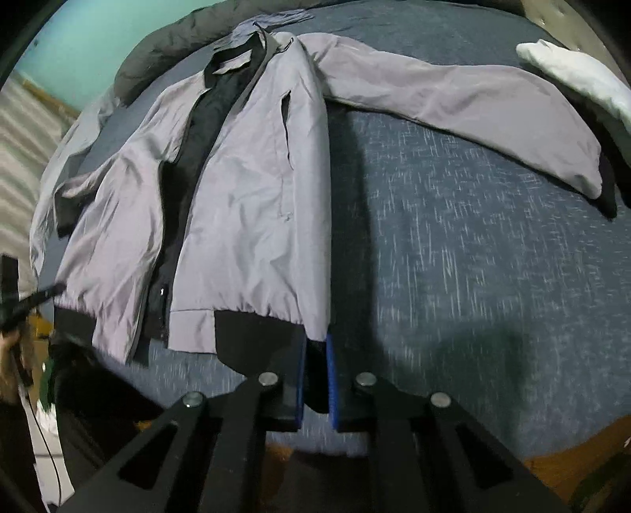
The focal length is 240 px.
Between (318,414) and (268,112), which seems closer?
(318,414)

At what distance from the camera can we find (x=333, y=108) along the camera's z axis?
0.825 ft

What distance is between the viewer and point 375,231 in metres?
0.177

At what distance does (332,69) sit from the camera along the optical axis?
0.257 metres

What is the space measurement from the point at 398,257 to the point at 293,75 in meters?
0.225

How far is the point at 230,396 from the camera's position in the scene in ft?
0.225

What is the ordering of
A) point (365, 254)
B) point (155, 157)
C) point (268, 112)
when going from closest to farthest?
1. point (365, 254)
2. point (268, 112)
3. point (155, 157)

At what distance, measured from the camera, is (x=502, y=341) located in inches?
4.71

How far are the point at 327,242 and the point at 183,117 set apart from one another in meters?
0.414

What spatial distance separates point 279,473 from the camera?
5.32 inches

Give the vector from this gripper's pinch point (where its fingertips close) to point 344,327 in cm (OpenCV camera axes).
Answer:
(1.9, 0.2, 3.1)

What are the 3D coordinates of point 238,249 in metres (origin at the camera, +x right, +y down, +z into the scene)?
(-0.060, -0.016, 0.184)

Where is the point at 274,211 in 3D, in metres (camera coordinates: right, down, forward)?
(-0.032, -0.047, 0.187)

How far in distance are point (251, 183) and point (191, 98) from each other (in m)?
0.374

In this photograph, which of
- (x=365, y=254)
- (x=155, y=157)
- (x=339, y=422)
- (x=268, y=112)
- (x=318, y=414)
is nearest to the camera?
(x=339, y=422)

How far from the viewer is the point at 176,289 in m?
0.209

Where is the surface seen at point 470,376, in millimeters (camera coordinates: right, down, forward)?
(99, 67, 121)

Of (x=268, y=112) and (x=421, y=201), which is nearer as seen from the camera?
(x=421, y=201)

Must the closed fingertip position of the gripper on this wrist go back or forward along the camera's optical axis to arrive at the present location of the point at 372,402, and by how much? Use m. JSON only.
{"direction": "back", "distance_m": 0.060}

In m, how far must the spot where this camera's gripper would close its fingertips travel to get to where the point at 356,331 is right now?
0.038

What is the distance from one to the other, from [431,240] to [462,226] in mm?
28

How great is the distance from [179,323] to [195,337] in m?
0.027

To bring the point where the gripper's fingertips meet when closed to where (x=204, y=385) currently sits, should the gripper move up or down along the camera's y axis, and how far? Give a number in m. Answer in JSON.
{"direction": "down", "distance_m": 0.060}

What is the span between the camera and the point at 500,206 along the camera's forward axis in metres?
0.145

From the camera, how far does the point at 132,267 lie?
24.9 centimetres

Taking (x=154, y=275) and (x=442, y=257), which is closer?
(x=442, y=257)

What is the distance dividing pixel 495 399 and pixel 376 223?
15.6 cm
